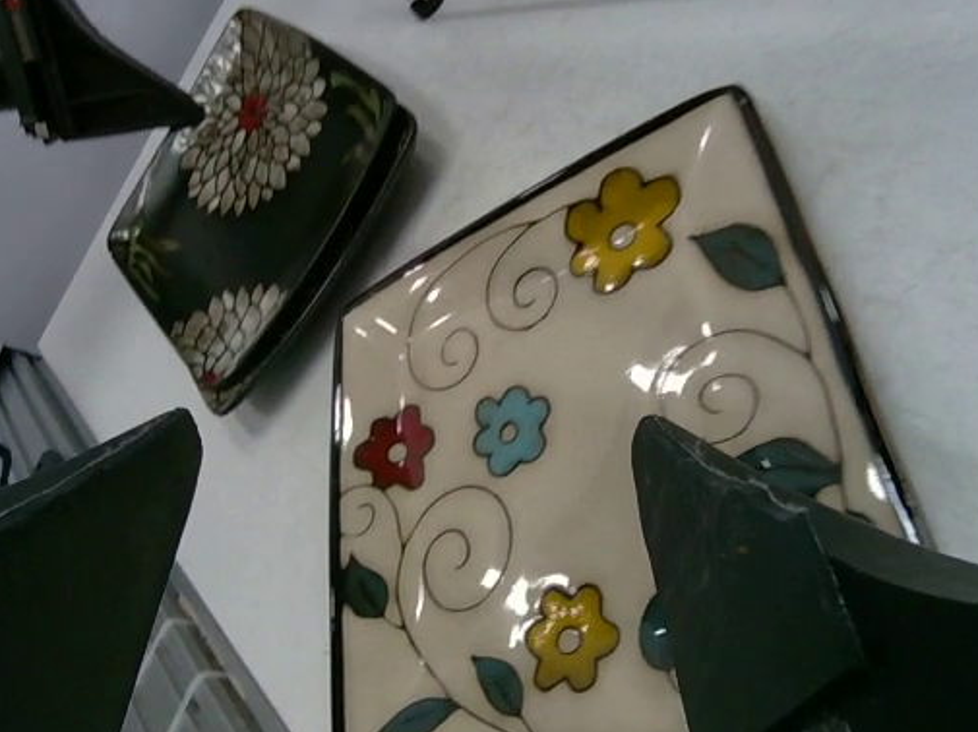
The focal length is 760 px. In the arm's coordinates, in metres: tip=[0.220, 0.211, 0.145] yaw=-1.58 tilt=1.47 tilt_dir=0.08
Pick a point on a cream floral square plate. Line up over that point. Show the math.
Cream floral square plate: at (649, 283)
Where the gripper would land: (691, 566)
Error right in the image: about 0.005 m, ignoring height (the point only appears left of the landing spot because of the viewpoint)
Error up in the image: about 0.098 m
Image right, in the arm's axes = (cos(yaw), sin(yaw)) = (cos(-1.58), sin(-1.58)) = (-0.009, -1.000)
Image up, in the arm's axes = (-sin(yaw), cos(yaw)) = (1.000, -0.009)
Move = error right * image right + error up * image up = 0.005 * (-0.009, -1.000) + 0.098 * (1.000, -0.009) = (0.098, -0.006) m
Goal = tip + move = (0.220, 0.211) + (0.098, -0.006) = (0.318, 0.205) m
Distance to move = sqrt(0.098^2 + (-0.006)^2) = 0.098 m
Lined up already (within 0.02 m)? 0.098 >= 0.02, so no
